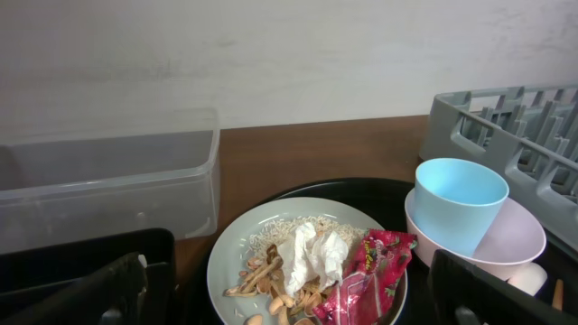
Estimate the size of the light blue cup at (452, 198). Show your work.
Physical span ≈ 8.8 cm
Endpoints: (430, 238), (473, 163)
Span in pixels = √((473 - 430)² + (238 - 163)²) = 86 px
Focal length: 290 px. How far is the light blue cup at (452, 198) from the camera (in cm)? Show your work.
Depth = focal length × physical span / span in pixels = 290 × 8.8 / 86 = 29.7 cm
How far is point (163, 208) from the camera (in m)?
0.310
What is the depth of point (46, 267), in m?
0.286
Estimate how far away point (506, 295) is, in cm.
6.4
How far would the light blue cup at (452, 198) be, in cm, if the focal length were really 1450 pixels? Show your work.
Depth = focal length × physical span / span in pixels = 1450 × 8.8 / 86 = 148.4 cm
